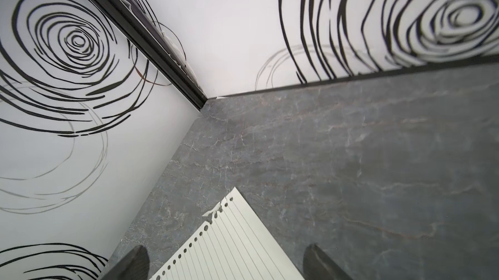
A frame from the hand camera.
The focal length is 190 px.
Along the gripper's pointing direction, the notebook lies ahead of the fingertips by 5.4cm.
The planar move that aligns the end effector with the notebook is 0.4cm right and 10.2cm down.
